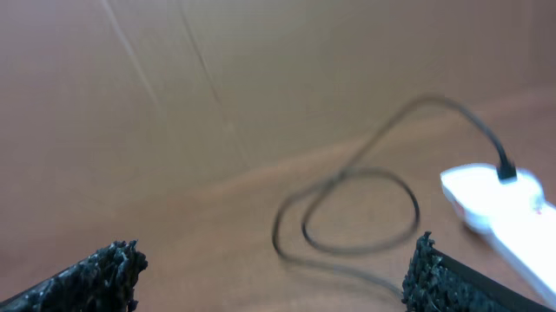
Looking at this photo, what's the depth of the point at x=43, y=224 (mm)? 787
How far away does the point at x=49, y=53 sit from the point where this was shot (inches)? 23.5
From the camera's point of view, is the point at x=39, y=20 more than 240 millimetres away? yes
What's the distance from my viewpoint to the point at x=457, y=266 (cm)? 7.3
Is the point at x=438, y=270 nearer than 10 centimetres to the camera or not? yes
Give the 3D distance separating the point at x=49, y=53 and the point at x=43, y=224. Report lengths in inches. 19.2
